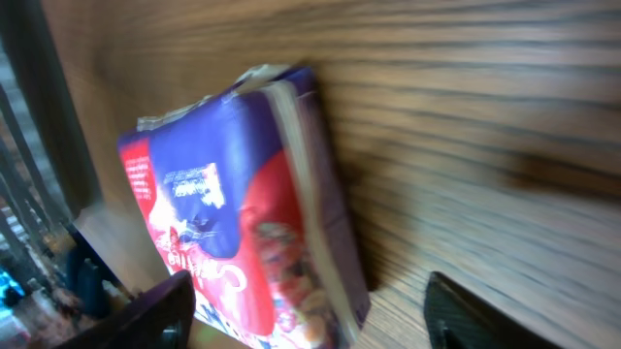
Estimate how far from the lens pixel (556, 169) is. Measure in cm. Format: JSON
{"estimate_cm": 9.4}
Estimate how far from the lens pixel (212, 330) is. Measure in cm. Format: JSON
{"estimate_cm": 34.9}
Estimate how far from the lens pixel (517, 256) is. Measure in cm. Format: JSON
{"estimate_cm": 11.0}
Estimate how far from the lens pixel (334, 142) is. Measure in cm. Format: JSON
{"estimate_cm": 14.6}
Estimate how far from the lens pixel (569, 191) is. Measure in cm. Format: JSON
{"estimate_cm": 9.4}
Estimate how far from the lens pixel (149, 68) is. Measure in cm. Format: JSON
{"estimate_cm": 23.5}
